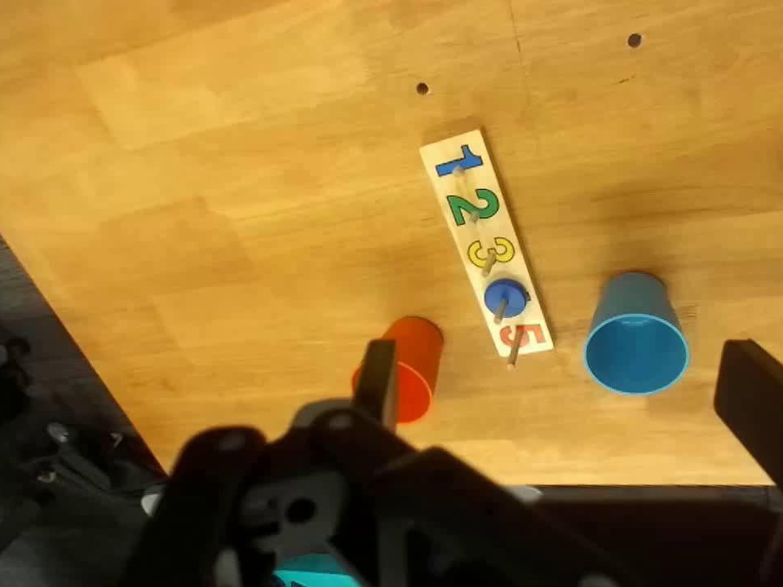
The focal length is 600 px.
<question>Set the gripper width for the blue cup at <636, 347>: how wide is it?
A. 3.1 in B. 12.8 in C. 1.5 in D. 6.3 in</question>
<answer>A.</answer>
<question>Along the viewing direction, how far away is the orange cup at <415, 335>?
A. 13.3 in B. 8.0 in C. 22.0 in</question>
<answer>C.</answer>
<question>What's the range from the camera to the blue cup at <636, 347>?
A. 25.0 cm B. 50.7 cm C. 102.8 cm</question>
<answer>B.</answer>
